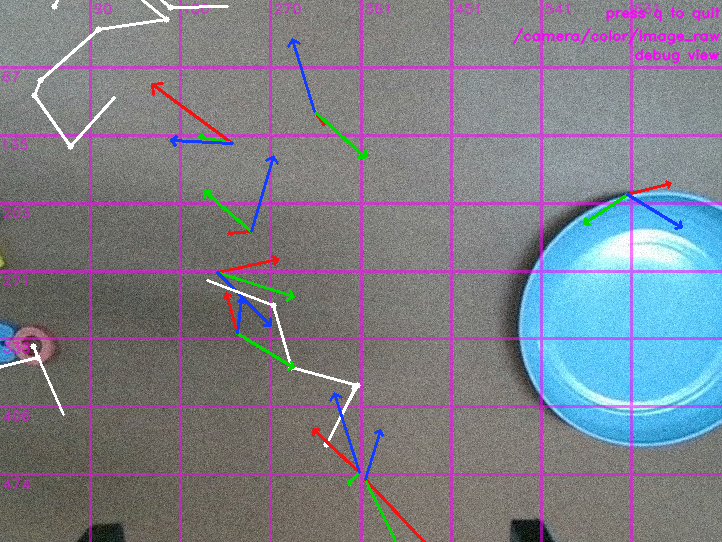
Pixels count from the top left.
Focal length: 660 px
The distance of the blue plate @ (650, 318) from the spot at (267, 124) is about 33.3 cm.
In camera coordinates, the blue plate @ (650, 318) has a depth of 50.6 cm.
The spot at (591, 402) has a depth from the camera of 51.3 cm.
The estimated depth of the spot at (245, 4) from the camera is 49.4 cm.
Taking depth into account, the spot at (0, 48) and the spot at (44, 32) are 3.8 cm apart.
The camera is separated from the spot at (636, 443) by 50.4 cm.
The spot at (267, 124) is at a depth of 50.6 cm.
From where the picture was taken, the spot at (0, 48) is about 50.9 cm away.
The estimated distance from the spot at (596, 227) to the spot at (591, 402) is 13.9 cm.
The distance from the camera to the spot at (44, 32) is 50.5 cm.
